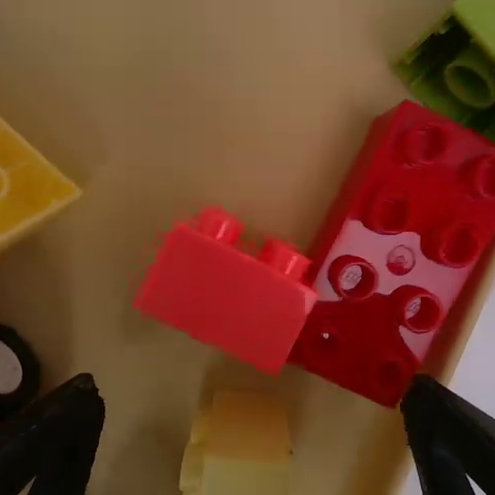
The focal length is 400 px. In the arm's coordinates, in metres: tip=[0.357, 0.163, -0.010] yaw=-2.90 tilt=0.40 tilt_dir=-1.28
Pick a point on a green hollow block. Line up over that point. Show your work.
Green hollow block: pixel (488, 67)
Spot straight below the gripper: (251, 371)
Offset right in the image ≈ 0.051 m
Offset up in the image ≈ 0.075 m
Image right, in the arm's axes = (cos(yaw), sin(yaw)) = (cos(-2.90), sin(-2.90)) = (-0.971, -0.239)
Image up, in the arm's axes = (-sin(yaw), cos(yaw)) = (0.239, -0.971)
Move = offset right × image right + offset up × image up = 0.051 × (-0.971, -0.239) + 0.075 × (0.239, -0.971) = (-0.032, -0.085) m
New position = tip + move = (0.357, 0.163) + (-0.032, -0.085) = (0.325, 0.078) m
Distance to move = √((-0.032)² + (-0.085)²) = 0.091 m
Already lined up (within 0.02 m)? 0.091 ≥ 0.02, so no
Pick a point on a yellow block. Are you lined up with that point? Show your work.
Yellow block: pixel (237, 449)
Spot straight below the gripper: (251, 371)
Offset right in the image ≈ -0.003 m
Offset up in the image ≈ -0.008 m
Image right, in the arm's axes = (cos(yaw), sin(yaw)) = (cos(-2.90), sin(-2.90)) = (-0.971, -0.239)
Image up, in the arm's axes = (-sin(yaw), cos(yaw)) = (0.239, -0.971)
Move = offset right × image right + offset up × image up = -0.003 × (-0.971, -0.239) + (-0.008) × (0.239, -0.971) = (0.001, 0.008) m
New position = tip + move = (0.357, 0.163) + (0.001, 0.008) = (0.358, 0.171) m
Distance to move = √(0.001² + 0.008²) = 0.008 m
Lined up (within 0.02 m)? 0.008 < 0.02, so yes
